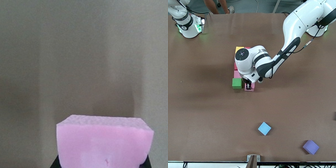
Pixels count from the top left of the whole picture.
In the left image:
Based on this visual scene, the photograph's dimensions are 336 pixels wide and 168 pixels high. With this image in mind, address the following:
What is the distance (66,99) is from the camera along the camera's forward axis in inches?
8.04

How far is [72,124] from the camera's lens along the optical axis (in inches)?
5.32

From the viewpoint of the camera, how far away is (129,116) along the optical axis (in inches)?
7.89

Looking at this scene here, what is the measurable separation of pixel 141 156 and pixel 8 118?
0.131 m

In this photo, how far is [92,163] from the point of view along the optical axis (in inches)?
5.33

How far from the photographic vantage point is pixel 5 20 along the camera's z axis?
20.4cm

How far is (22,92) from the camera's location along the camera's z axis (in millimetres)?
207

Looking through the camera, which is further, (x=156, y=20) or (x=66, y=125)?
(x=156, y=20)

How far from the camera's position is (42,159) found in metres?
0.210

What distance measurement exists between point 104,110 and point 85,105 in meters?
0.018

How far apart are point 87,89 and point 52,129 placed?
0.163 feet

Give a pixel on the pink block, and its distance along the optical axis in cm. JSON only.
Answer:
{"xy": [103, 153], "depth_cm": 13.4}

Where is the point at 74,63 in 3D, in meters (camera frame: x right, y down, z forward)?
(-0.009, -0.018, 0.201)

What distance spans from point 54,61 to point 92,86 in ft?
0.136

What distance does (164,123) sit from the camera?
0.652 ft

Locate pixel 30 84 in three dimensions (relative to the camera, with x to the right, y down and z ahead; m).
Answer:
(-0.048, 0.001, 0.206)

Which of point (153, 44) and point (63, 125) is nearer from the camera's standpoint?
point (63, 125)
